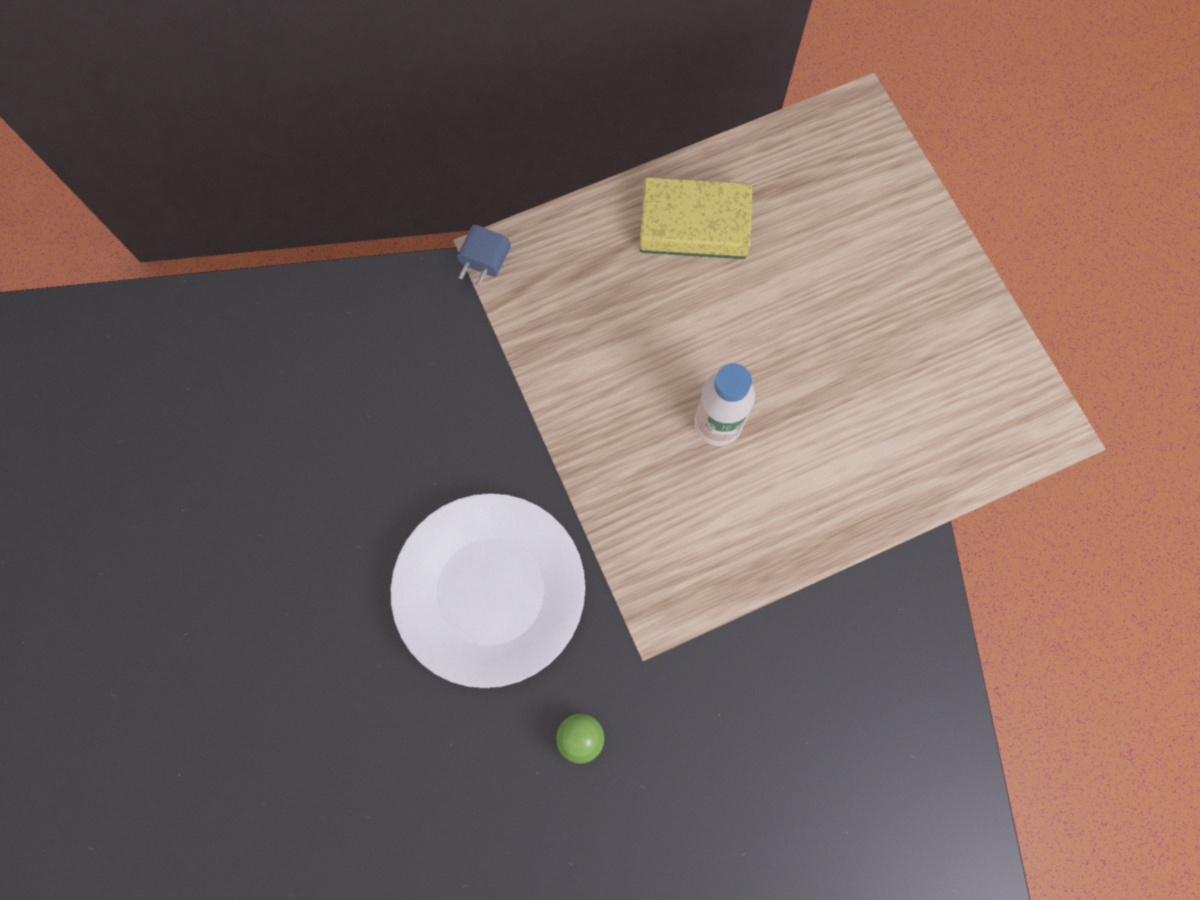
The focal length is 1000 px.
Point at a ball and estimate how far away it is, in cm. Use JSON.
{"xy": [580, 738], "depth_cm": 82.1}
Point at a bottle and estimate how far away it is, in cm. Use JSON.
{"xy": [725, 404], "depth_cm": 84.1}
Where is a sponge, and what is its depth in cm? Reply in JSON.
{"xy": [696, 218], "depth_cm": 96.4}
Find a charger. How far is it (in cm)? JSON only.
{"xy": [483, 252], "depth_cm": 96.0}
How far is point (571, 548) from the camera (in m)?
0.885
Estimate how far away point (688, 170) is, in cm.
101.3
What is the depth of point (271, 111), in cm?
131.5
